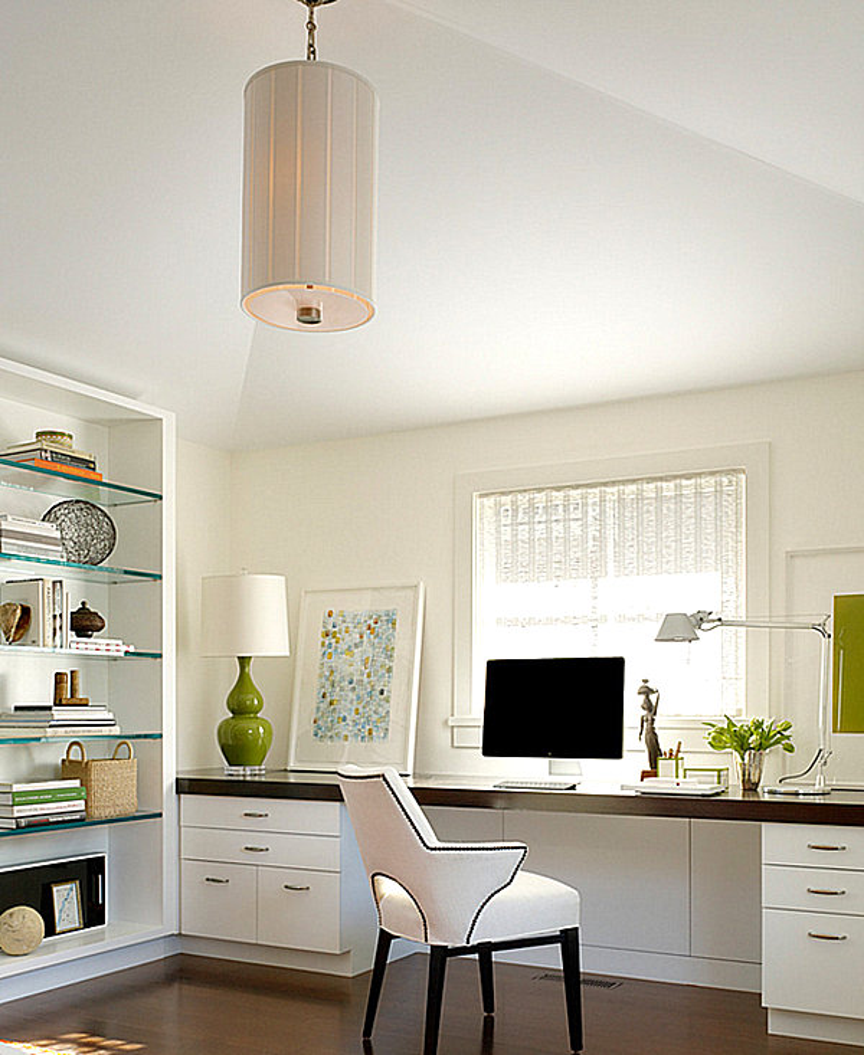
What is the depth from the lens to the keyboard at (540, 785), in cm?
458.0
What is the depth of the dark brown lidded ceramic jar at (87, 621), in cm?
488.7
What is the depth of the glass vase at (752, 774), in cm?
444.5
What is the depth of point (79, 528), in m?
4.988
